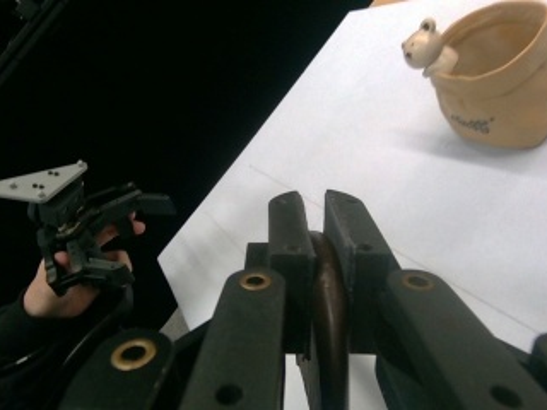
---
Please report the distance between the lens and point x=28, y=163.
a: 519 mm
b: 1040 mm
b
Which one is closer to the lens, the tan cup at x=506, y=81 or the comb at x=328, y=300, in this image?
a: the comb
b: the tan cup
a
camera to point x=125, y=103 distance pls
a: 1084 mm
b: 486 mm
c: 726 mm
a
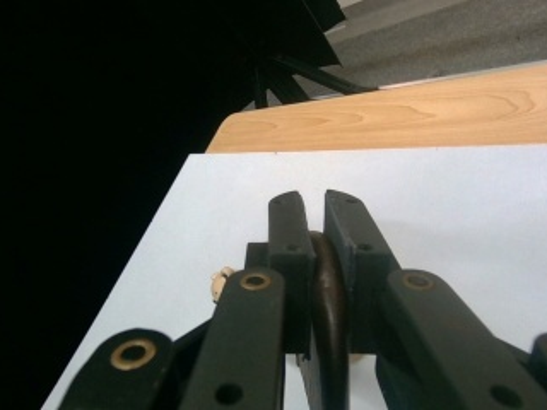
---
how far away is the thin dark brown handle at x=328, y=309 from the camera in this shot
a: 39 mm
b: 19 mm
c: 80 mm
c
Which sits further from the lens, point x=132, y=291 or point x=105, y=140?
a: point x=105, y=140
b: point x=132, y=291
a
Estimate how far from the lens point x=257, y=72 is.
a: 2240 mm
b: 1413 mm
b
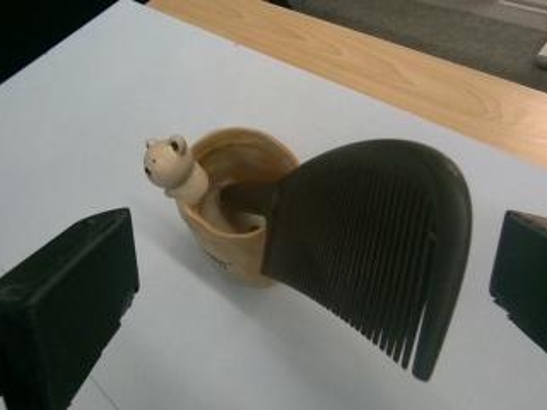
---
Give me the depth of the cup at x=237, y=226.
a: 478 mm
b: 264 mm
b
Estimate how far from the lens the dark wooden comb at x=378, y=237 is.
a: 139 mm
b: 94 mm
b
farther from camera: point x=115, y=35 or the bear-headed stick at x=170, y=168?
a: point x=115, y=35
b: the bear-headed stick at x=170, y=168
a
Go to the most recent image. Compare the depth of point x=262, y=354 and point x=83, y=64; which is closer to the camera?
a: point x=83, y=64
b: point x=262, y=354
b
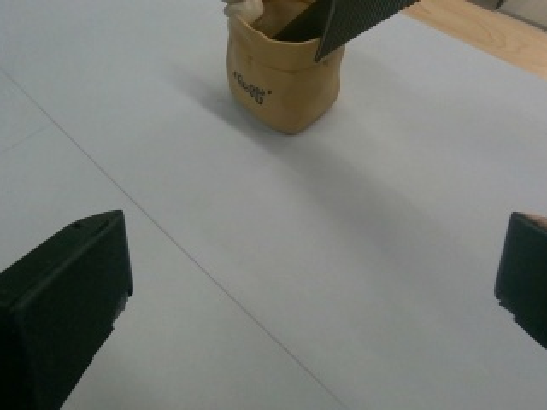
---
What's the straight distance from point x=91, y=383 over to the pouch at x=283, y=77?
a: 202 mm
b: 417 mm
a
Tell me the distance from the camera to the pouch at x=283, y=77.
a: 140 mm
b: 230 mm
b
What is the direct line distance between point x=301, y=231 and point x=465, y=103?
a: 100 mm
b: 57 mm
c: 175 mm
c
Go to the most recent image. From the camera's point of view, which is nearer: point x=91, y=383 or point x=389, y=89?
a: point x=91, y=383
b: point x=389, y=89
a
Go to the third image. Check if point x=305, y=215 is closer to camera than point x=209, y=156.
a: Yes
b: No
a
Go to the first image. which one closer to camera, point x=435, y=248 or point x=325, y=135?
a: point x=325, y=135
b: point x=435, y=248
b
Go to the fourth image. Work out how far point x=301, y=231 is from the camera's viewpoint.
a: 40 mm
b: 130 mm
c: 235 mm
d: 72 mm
c
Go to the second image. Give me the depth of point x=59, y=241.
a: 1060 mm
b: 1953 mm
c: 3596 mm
a
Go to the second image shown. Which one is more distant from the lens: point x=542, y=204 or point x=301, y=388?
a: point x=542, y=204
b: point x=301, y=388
b
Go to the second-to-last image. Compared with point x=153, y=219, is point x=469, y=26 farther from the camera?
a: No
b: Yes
b
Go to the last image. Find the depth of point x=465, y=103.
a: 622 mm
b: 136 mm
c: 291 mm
c
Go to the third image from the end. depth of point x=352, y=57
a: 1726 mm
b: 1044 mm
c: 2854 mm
a
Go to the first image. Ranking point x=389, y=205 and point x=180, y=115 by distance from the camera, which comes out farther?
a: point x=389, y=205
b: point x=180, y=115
b
